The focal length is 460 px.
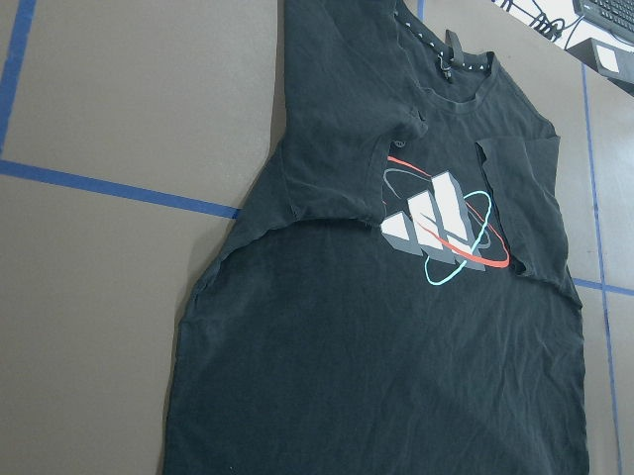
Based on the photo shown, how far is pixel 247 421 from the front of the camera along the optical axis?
367 millimetres

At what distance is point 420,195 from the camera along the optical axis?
0.52 metres

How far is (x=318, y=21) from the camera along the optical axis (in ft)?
1.55

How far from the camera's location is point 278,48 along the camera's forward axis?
451 mm

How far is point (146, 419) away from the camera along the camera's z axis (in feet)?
1.08

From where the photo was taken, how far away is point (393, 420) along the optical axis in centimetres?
44.5

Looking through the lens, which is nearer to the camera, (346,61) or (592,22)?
(346,61)

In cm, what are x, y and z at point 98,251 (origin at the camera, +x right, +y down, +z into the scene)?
(-15.7, 0.8, 33.1)

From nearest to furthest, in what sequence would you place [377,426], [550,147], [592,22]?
1. [377,426]
2. [550,147]
3. [592,22]

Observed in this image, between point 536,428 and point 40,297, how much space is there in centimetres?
55.4

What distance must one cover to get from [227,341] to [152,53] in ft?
0.80

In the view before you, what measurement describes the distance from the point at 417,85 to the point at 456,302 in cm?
25.8

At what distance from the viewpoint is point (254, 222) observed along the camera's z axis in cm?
39.2

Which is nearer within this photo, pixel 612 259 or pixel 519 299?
pixel 519 299

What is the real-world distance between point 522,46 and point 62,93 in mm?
655

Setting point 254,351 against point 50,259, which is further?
point 254,351

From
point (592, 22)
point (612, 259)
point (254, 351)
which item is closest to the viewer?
point (254, 351)

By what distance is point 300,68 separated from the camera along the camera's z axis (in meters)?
0.45

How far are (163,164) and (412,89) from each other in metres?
0.31

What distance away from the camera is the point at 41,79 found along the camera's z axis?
0.33m

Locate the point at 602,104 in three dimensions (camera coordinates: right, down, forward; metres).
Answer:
(0.518, -0.247, 0.833)

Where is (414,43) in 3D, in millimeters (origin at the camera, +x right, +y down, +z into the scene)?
(118, -241, 562)

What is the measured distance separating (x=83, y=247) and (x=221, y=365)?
0.443ft
